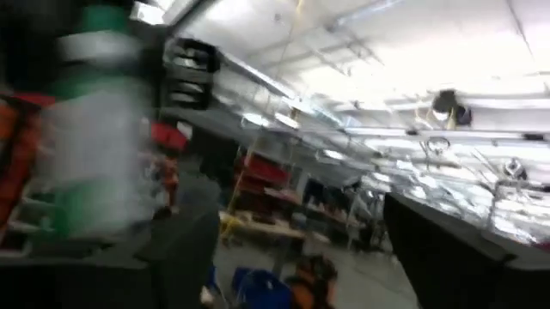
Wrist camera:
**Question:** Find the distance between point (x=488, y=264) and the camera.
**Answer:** Around 0.061 metres.

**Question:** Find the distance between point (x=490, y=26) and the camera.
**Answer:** Around 2.569 metres.

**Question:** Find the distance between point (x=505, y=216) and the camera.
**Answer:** Around 4.565 metres.

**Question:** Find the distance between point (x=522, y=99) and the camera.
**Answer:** Around 3.336 metres.

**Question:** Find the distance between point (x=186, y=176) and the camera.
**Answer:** Around 2.168 metres.

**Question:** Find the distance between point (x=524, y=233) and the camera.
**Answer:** Around 4.413 metres.

